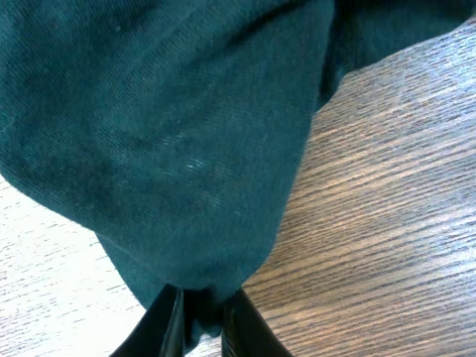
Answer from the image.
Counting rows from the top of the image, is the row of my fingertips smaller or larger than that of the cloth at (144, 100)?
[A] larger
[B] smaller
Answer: [A] larger
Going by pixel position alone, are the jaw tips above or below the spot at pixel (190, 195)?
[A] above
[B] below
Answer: [B] below
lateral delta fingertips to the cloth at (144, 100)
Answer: Left: 1.3 cm.
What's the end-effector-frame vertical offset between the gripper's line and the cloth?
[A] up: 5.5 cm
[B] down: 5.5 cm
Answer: [A] up: 5.5 cm
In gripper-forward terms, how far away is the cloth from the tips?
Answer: 0.5 cm.
